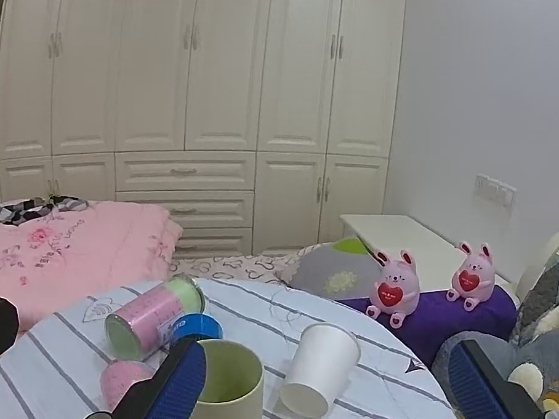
If this photo were printed on clear film and viewed from the front, would the white paper cup at (320, 370) be on the right or left of the pale green cup at (225, 403)?

right

Does reaching the pale green cup at (225, 403) with the camera take a longer move than reaching the white paper cup at (320, 370)?

no

Which way, right or left in the camera view, would the white paper cup at (320, 370) need to slide to close the horizontal gap with the pale green cup at (225, 403)?

left

